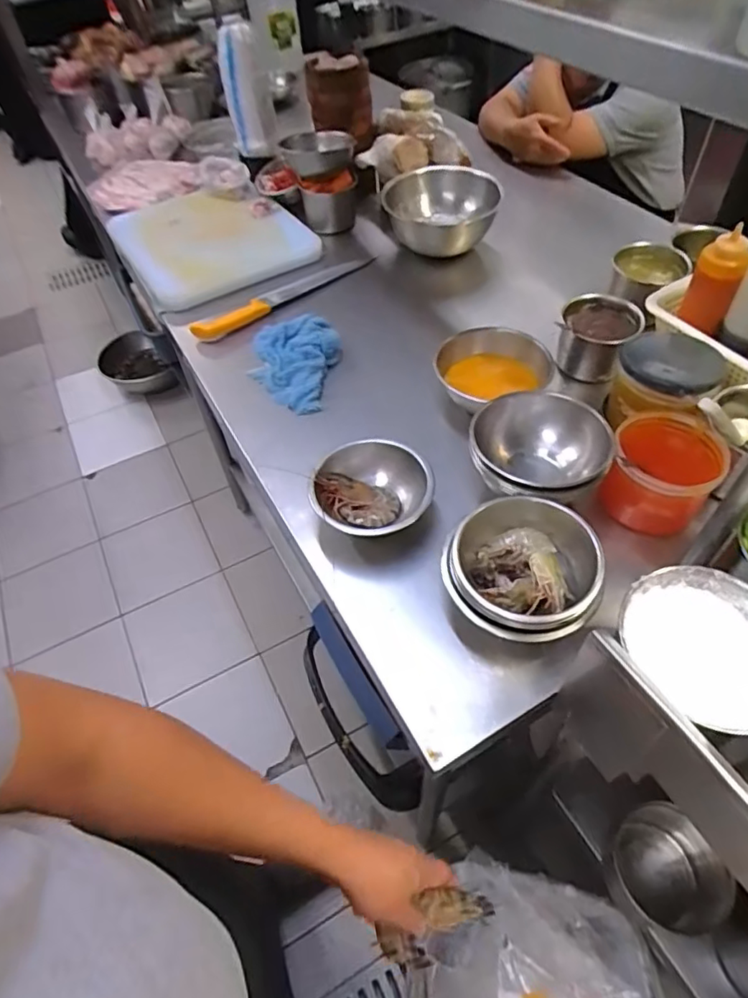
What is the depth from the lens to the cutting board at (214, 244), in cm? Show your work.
Edge pixels: (137, 281), (305, 225)
Actual size across the line of sight ≈ 36.3 cm
Apparent size = √((305 − 137)² + (281 − 225)²) = 177 px
Focal length ≈ 570 px
Distance from the camera = focal length × actual size ÷ apparent size = 570 × 36.3 ÷ 177 = 116.9 cm
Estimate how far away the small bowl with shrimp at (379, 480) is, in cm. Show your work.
Edge pixels: (310, 488), (434, 488)
Actual size across the line of sight ≈ 16.2 cm
Apparent size = 434 − 310 = 124 px
Distance from the camera = focal length × actual size ÷ apparent size = 570 × 16.2 ÷ 124 = 74.5 cm
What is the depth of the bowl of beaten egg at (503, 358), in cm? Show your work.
Edge pixels: (441, 385), (545, 348)
Actual size across the line of sight ≈ 16.8 cm
Apparent size = √((545 − 441)² + (385 − 348)²) = 110 px
Distance from the camera = focal length × actual size ÷ apparent size = 570 × 16.8 ÷ 110 = 87.1 cm
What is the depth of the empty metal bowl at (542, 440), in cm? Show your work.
Edge pixels: (469, 447), (614, 447)
Actual size across the line of sight ≈ 18.5 cm
Apparent size = 614 − 469 = 145 px
Distance from the camera = focal length × actual size ÷ apparent size = 570 × 18.5 ÷ 145 = 72.7 cm
